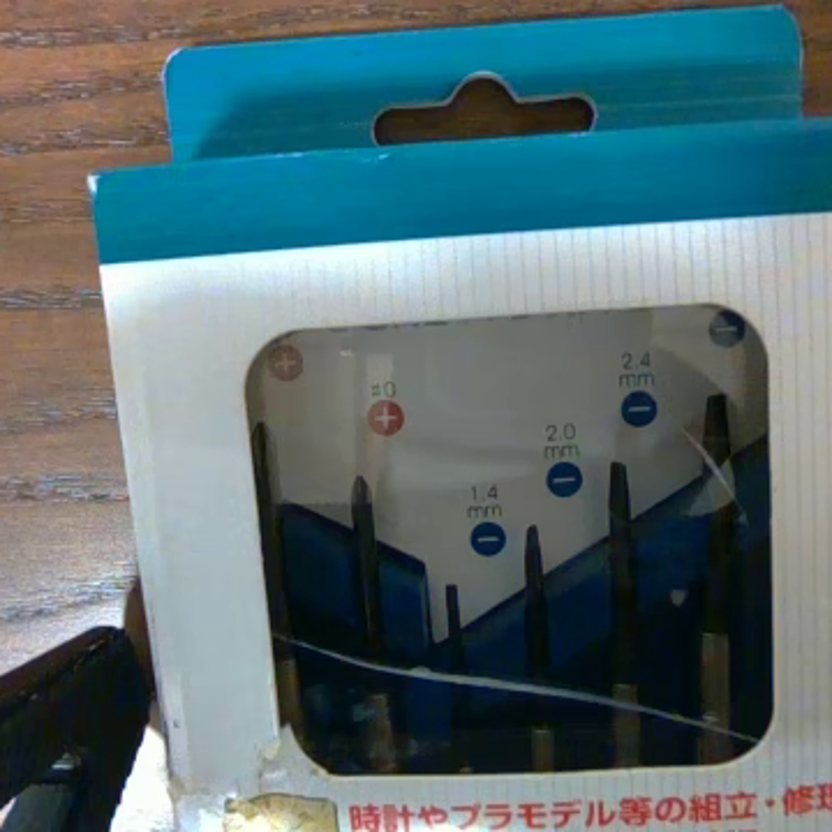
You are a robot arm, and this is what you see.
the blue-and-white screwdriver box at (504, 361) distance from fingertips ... 44 mm
